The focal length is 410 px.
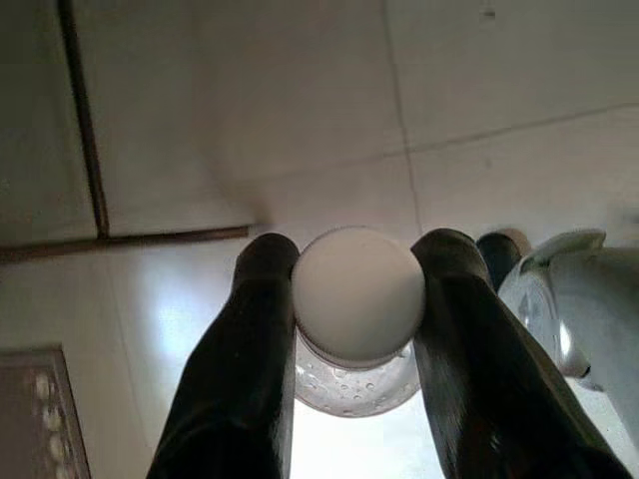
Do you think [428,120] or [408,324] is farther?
[428,120]

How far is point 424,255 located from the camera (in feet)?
0.30

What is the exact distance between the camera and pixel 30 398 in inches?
35.64

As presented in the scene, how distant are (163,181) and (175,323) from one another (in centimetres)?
27.6

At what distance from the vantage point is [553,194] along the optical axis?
1.842ft

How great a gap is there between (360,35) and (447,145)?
0.680 ft

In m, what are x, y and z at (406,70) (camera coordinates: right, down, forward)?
(0.127, -0.244, 0.587)

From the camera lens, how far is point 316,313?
79mm

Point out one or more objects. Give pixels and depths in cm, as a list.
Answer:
- round white cap (356, 294): 8.0 cm

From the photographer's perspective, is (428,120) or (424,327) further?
(428,120)

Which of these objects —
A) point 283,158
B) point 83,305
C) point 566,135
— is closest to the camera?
point 566,135

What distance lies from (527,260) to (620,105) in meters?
0.30

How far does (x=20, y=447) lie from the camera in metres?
0.94

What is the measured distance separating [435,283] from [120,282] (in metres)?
0.84

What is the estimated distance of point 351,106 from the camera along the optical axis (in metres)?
0.61

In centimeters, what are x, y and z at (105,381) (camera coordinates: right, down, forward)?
(-44.9, 30.2, 84.5)

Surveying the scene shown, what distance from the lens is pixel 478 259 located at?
8.8cm

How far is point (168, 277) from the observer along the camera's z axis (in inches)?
30.59
